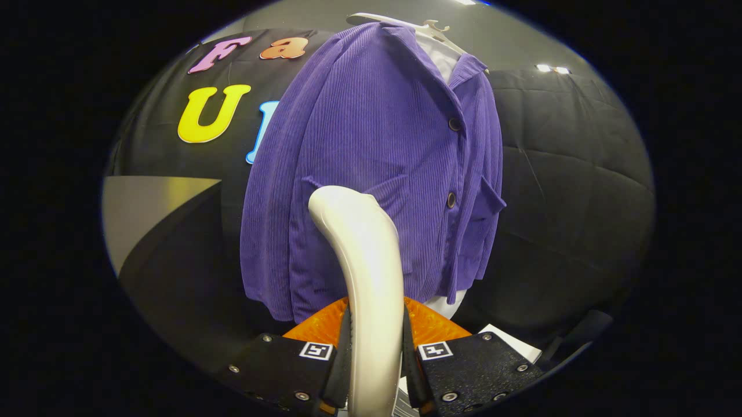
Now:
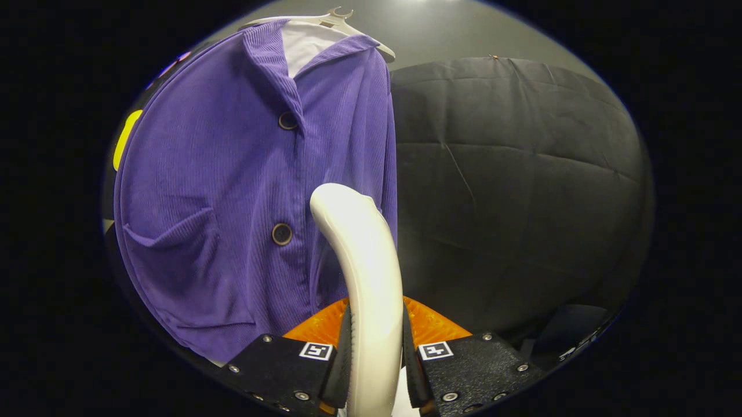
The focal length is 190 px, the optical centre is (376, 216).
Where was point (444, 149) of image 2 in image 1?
[523, 154]
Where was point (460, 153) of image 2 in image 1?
[535, 159]
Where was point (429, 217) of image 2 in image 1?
[506, 212]
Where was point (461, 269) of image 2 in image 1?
[526, 262]
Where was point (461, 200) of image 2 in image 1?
[534, 200]
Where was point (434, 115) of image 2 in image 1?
[513, 123]
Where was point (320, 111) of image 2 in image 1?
[469, 121]
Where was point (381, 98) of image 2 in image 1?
[495, 115]
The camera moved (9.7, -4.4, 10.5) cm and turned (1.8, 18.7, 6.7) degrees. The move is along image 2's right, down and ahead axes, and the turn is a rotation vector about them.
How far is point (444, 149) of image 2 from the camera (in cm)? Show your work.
Match in image 1: (523, 154)
Lens distortion: too large to triangulate
Estimated depth ≈ 59.1 cm
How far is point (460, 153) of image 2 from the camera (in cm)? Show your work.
Match in image 1: (535, 159)
Lens distortion: too large to triangulate
Estimated depth ≈ 55.6 cm
